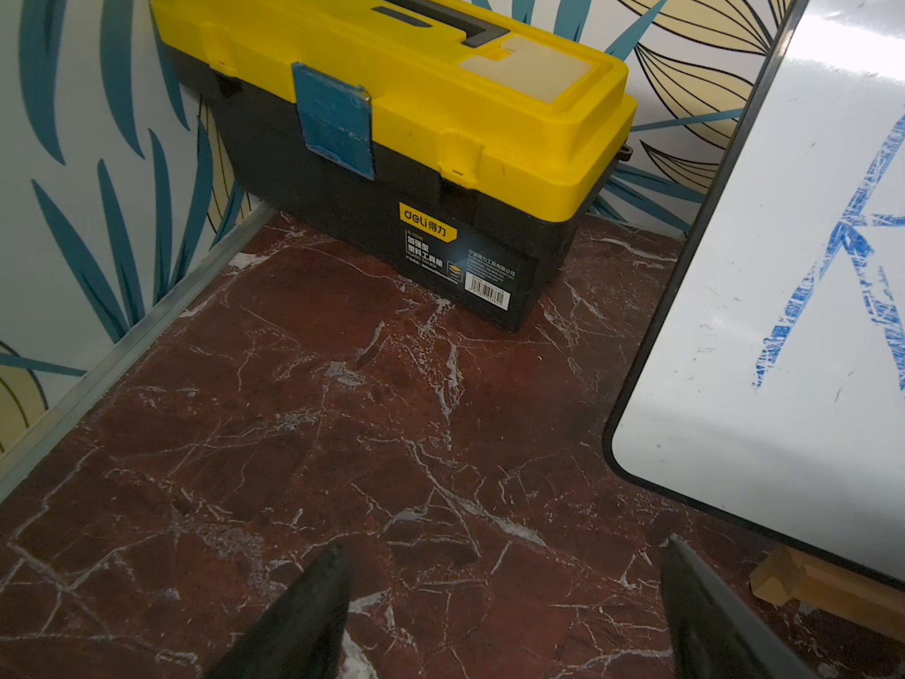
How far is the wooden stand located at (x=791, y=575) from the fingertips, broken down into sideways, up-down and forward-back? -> It needs 168 mm right, 142 mm down and 90 mm forward.
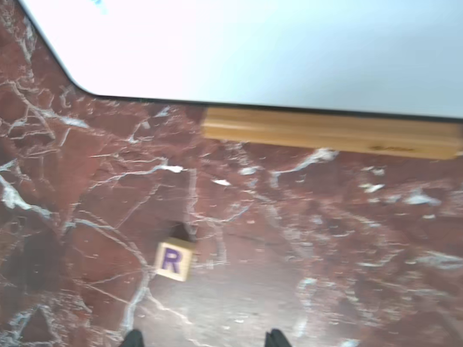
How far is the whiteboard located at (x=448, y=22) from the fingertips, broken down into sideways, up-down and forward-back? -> It needs 131 mm right, 89 mm up and 114 mm forward.
